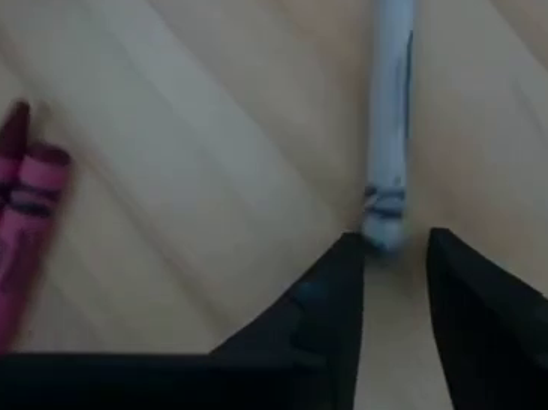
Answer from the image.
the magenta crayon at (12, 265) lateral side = left
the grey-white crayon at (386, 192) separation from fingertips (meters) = 0.015
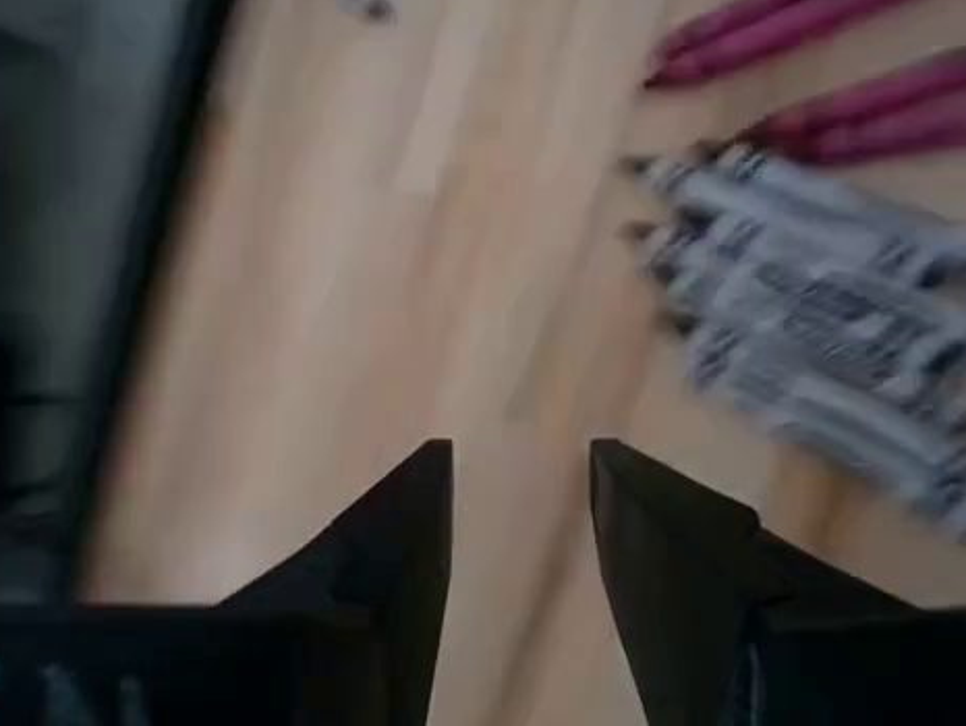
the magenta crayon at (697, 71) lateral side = right
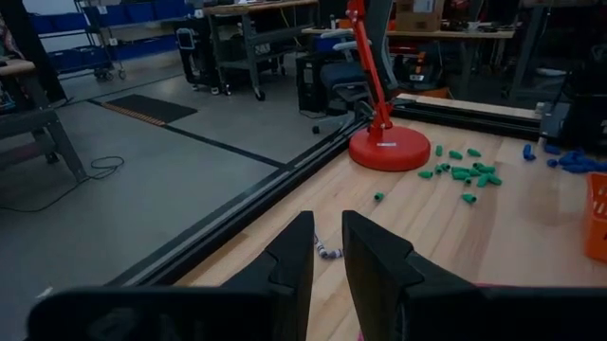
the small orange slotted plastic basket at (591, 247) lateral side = right
